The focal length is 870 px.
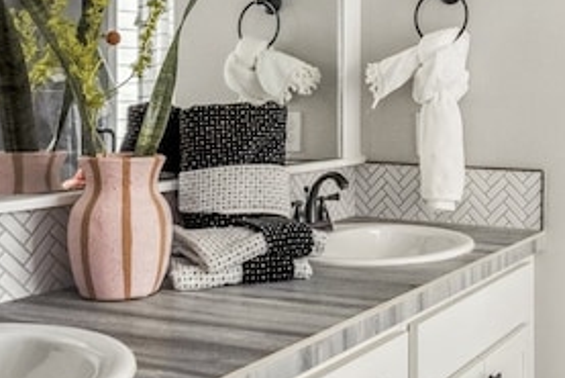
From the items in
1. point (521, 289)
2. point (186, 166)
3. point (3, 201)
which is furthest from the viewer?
point (521, 289)

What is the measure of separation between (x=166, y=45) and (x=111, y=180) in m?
0.41

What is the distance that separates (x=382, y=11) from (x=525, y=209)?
0.67 meters

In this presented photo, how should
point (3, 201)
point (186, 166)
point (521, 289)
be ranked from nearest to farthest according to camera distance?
1. point (3, 201)
2. point (186, 166)
3. point (521, 289)

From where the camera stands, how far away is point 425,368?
5.21 feet

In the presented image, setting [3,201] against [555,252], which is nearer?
[3,201]

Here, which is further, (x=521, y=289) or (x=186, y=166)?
(x=521, y=289)

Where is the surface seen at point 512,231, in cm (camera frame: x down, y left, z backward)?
(11, -58, -215)

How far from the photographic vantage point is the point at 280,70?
218 centimetres

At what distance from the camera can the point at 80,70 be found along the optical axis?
1.48 meters

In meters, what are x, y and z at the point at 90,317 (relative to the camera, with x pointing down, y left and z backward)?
(0.19, 0.29, -1.35)

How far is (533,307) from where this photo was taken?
2.17 meters

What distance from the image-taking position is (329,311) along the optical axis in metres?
1.37

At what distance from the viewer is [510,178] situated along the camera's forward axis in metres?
2.19

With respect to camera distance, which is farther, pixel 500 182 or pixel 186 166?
pixel 500 182

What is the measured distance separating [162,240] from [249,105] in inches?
17.2

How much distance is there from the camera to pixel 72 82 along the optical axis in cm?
146

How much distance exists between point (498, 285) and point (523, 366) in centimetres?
29

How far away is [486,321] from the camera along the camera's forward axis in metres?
1.86

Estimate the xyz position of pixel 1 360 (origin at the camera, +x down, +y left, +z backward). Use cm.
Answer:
(23, 37, -121)

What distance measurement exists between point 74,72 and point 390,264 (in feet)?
2.27

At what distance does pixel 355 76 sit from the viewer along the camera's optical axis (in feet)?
7.89

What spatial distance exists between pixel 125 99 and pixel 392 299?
2.05 ft
